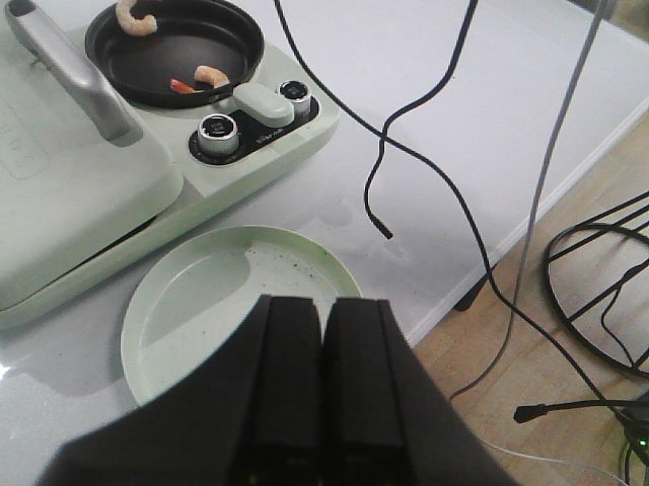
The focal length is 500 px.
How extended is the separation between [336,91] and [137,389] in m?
0.387

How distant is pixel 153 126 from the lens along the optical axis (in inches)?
17.24

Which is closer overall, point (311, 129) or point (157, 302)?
point (157, 302)

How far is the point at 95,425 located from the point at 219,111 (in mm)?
273

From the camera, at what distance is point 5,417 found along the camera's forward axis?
0.344 m

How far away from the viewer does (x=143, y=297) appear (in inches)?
15.22

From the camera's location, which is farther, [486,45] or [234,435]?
[486,45]

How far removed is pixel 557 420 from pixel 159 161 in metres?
1.167

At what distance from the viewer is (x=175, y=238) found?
0.438 meters

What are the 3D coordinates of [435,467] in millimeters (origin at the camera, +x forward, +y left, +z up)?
(66, -15, -33)

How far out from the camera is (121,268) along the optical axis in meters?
0.385

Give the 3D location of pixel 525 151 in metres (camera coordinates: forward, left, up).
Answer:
(0.563, -0.226, 0.078)

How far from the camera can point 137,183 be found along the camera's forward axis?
34.5 cm

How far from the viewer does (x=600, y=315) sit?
4.402 ft

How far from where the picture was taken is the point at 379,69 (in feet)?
2.031

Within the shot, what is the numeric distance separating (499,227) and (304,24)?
0.369 m

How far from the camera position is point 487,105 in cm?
60.1

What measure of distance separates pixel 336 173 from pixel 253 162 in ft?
0.367

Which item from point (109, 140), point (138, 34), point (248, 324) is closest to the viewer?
point (248, 324)

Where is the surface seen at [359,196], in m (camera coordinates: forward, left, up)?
(0.497, -0.034, 0.024)

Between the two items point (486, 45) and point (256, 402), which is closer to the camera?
point (256, 402)

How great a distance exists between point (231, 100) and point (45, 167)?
181 millimetres

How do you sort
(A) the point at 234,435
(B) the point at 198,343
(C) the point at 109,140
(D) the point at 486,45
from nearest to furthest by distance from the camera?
(A) the point at 234,435 < (C) the point at 109,140 < (B) the point at 198,343 < (D) the point at 486,45
